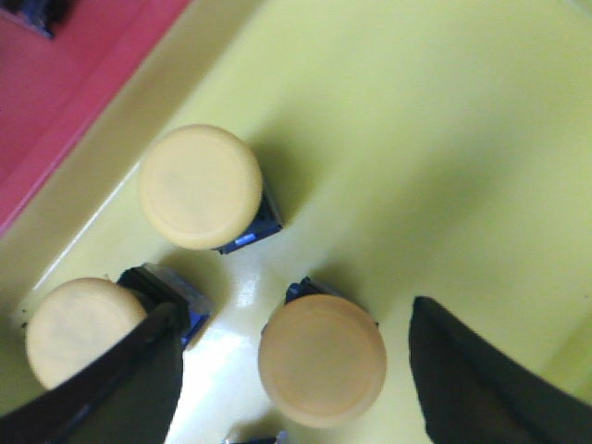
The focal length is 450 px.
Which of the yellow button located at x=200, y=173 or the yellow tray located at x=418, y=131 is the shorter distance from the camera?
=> The yellow button.
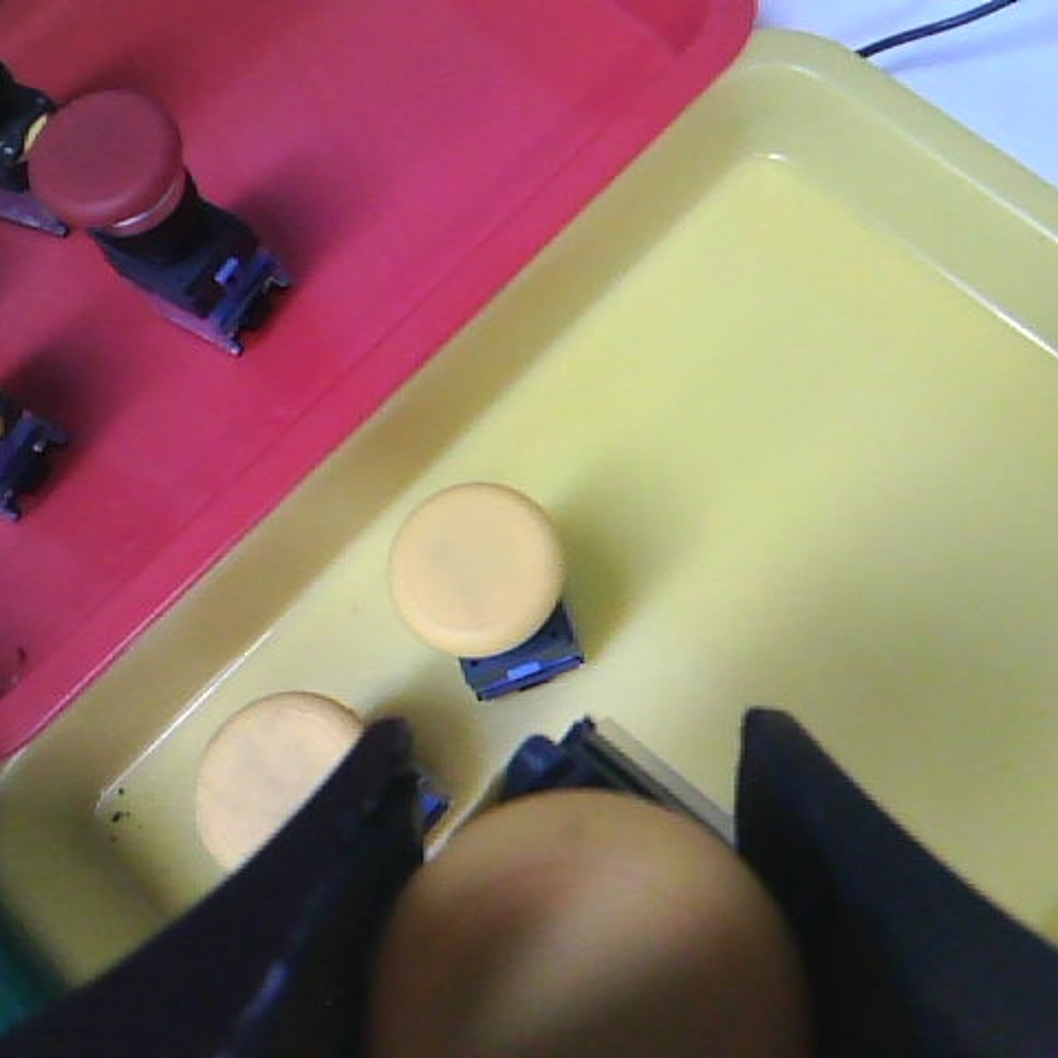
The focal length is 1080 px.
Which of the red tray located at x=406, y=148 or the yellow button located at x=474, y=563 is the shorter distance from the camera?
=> The yellow button.
